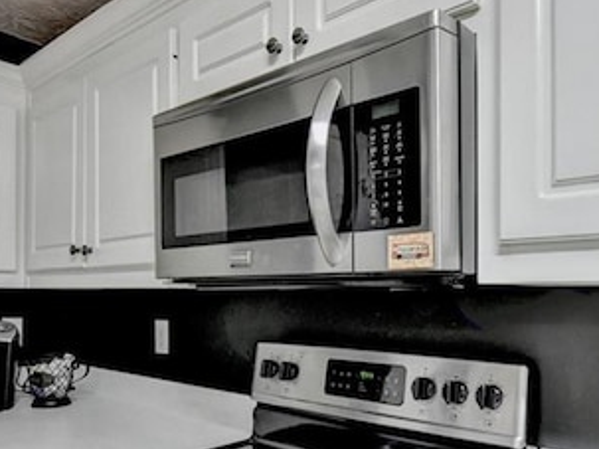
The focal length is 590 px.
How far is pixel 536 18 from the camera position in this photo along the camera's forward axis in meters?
0.90

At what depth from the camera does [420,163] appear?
0.95 metres

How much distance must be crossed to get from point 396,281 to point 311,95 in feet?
1.23

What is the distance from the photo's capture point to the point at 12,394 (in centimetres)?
203

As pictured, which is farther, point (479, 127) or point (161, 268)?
point (161, 268)

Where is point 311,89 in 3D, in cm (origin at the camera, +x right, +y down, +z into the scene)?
(3, -24, 112)

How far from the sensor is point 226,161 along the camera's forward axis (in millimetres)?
1294

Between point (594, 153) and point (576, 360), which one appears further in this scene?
point (576, 360)

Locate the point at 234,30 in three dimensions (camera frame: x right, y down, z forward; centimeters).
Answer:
(-14, -42, 137)

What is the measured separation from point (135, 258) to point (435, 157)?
39.6 inches

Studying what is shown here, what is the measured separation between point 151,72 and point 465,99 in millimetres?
952

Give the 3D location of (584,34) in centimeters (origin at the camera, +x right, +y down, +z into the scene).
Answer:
(40, -27, 85)

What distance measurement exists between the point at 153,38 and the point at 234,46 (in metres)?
0.37

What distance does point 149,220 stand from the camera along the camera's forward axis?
1628mm

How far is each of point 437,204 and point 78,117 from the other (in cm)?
141

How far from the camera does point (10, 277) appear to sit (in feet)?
7.30

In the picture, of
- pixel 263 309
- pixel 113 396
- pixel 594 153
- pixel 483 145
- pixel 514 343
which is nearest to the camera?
pixel 594 153

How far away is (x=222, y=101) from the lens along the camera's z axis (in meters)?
1.30

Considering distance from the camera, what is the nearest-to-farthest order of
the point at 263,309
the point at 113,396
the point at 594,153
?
the point at 594,153
the point at 263,309
the point at 113,396

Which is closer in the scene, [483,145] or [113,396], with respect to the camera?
[483,145]

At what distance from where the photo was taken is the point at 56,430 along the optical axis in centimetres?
170

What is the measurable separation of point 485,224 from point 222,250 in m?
0.56

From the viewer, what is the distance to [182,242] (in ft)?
4.53
